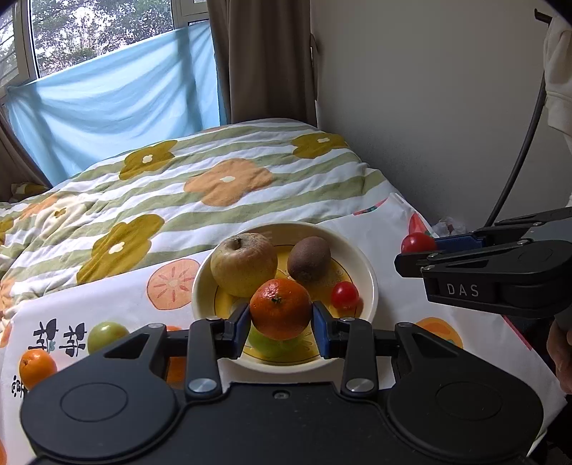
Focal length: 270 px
Prompt: Less than 19 centimeters from the camera: is that where the mandarin seen at column 280, row 308 is? Yes or no?
Response: yes

Prompt: I want to know how far the cream bowl seen at column 368, row 283 is from the camera. Tell me briefly.
Response: Looks like 27.7 centimeters.

Prompt: How far away does the green apple seen at column 107, row 334 sit from the point where this was shot? Tell me briefly.
Response: Roughly 22.1 centimeters from the viewpoint.

Prompt: What depth does the camera see the kiwi seen at column 309, row 258 at? Tell me briefly.
Response: Maybe 29.2 centimeters.

Prompt: Quick one: depth of the yellowish apple seen at column 244, row 269? Tell me briefly.
Response: Close to 26.2 centimeters.

Prompt: At what distance from the camera does the cherry tomato seen at column 344, row 295 appear? Answer in a sentence.
Response: The depth is 26.8 centimeters.

